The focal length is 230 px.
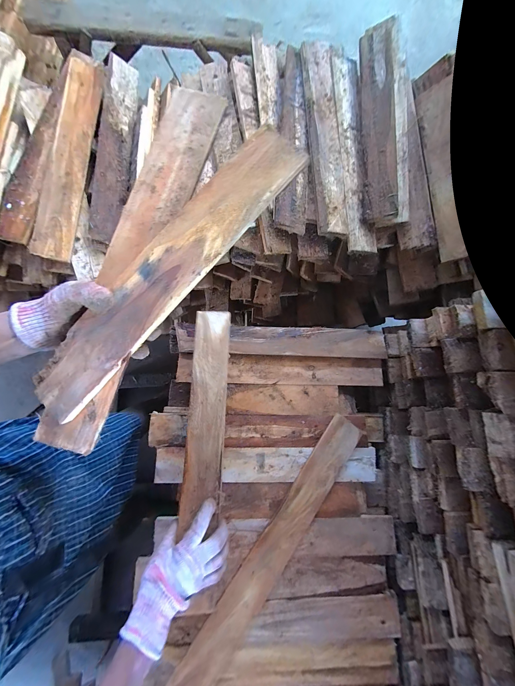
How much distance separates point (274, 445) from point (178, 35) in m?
1.615

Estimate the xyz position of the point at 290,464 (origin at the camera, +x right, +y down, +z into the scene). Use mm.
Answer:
(74, 272, 510)

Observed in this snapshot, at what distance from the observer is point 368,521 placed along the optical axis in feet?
1.633

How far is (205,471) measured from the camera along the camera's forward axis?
0.430 meters

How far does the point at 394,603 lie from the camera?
1.542ft

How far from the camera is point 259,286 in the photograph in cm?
66.4

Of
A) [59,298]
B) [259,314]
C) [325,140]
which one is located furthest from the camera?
[259,314]

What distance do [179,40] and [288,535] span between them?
1776 mm

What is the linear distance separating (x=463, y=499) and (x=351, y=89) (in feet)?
3.091

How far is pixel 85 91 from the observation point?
22.17 inches

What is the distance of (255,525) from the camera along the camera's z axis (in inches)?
19.00

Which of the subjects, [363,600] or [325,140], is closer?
[363,600]

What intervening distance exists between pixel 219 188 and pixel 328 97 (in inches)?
21.49

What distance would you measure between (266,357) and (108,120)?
2.324ft

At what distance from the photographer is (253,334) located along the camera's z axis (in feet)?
1.818

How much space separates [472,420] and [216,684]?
26.09 inches

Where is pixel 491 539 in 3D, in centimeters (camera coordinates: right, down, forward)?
(35.2, 29.6, 34.4)

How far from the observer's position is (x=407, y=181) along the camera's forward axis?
53.2 centimetres

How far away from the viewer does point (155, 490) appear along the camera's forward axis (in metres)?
1.010

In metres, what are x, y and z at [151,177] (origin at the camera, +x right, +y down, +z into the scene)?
(-0.136, -0.213, 0.293)

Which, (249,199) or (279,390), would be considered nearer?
(249,199)

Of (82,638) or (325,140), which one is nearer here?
(325,140)

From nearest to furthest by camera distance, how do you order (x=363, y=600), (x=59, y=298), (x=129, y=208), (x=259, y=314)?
1. (x=59, y=298)
2. (x=129, y=208)
3. (x=363, y=600)
4. (x=259, y=314)
